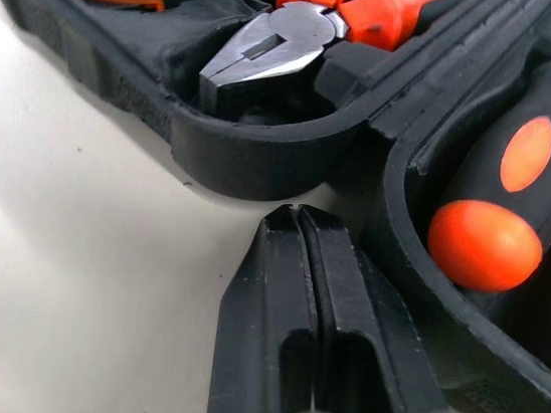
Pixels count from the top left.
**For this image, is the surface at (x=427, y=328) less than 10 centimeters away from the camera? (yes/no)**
Yes.

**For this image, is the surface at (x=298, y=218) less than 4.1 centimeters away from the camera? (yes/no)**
No.

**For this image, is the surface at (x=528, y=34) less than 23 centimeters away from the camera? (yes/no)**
Yes.

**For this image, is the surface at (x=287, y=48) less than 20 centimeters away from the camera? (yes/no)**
Yes.

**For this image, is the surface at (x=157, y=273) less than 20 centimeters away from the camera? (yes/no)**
Yes.

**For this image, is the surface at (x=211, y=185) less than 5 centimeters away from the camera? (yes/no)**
No.

